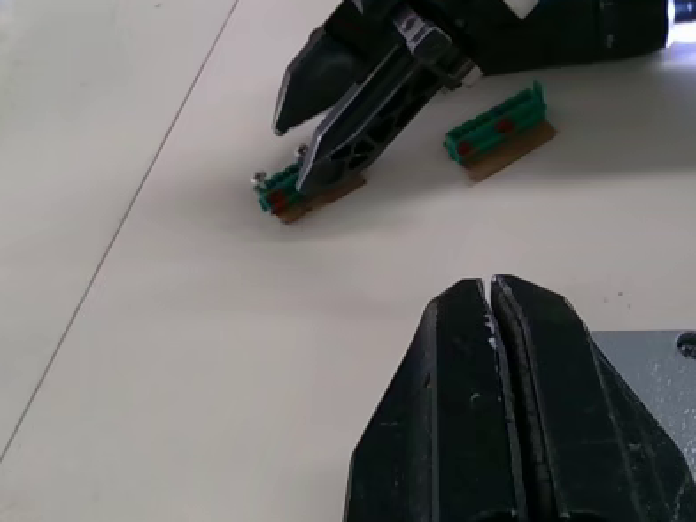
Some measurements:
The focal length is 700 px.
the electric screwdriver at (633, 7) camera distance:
28.3 cm
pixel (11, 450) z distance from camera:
26.4 cm
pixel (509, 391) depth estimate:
6.9 cm
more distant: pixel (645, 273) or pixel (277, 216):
Pixel (277, 216)
